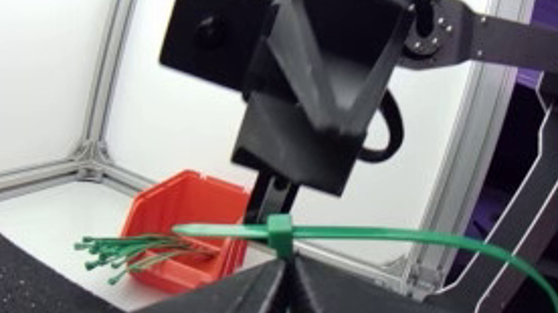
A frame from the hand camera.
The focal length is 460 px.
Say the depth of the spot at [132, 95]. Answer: 932 mm
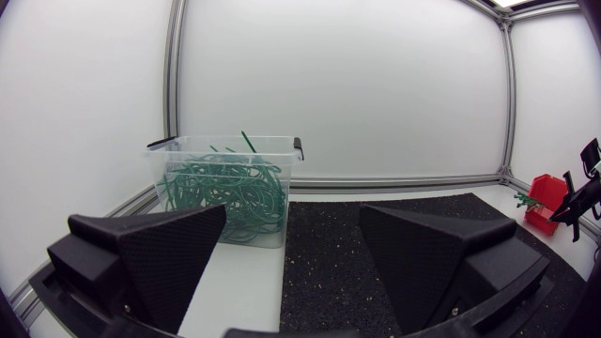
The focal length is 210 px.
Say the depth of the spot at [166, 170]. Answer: 314 mm
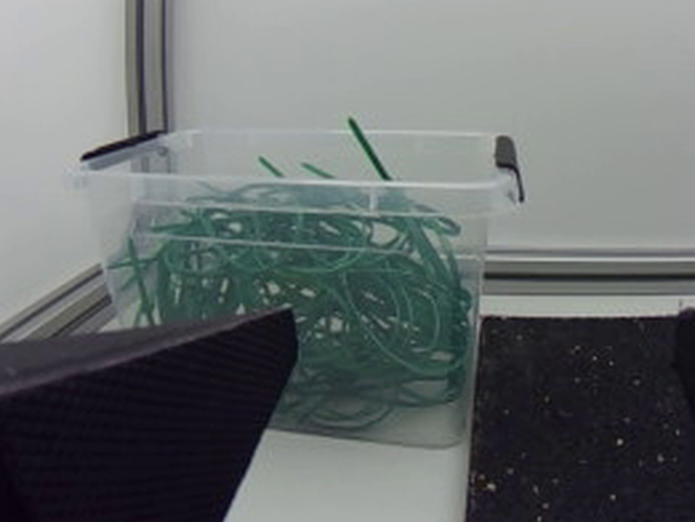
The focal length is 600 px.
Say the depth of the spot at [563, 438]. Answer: 348 mm
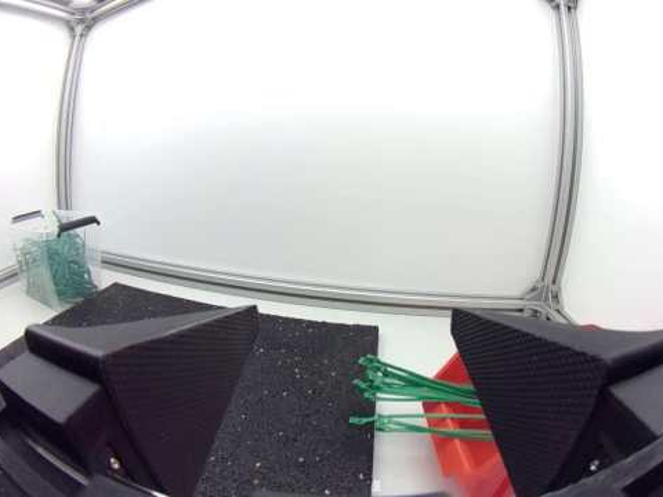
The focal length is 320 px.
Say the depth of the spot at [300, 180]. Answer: 620 mm
